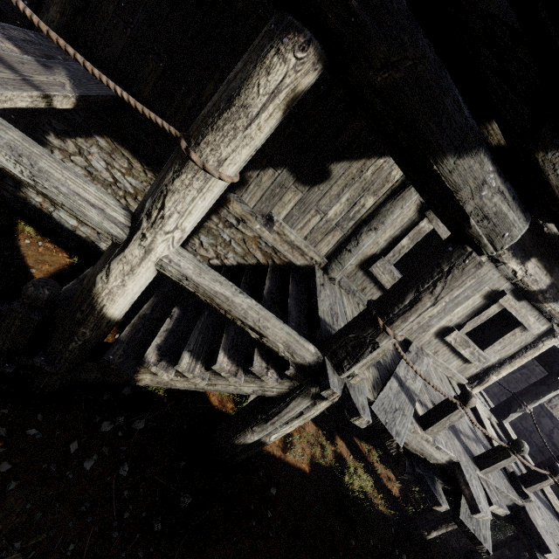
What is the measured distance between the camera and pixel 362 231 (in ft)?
15.0

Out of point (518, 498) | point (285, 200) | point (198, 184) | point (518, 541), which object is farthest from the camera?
point (518, 541)

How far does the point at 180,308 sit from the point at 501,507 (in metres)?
5.25

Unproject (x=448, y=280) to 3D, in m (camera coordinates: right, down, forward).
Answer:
(1.57, 0.01, 2.60)

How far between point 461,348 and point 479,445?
5.88ft

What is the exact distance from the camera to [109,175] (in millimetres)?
4195

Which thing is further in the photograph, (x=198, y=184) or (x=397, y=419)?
(x=397, y=419)

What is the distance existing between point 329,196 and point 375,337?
8.02 feet

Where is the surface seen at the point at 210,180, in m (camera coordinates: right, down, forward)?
(-0.51, -0.73, 2.07)

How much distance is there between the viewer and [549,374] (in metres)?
6.96

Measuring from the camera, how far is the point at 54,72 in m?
2.73

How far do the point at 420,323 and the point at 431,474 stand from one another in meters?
2.61

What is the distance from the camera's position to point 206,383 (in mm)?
3000

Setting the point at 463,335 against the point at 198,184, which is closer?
the point at 198,184

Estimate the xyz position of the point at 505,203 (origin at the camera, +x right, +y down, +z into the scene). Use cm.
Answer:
(181, -61, 224)

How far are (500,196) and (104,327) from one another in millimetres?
3728

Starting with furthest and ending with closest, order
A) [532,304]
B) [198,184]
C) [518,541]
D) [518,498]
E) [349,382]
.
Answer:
[518,541] > [532,304] > [518,498] > [349,382] > [198,184]

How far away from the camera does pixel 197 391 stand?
464 centimetres

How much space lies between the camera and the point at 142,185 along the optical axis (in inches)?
168

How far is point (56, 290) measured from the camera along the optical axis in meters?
2.76

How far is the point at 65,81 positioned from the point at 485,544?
289 inches

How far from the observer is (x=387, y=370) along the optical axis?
415 centimetres
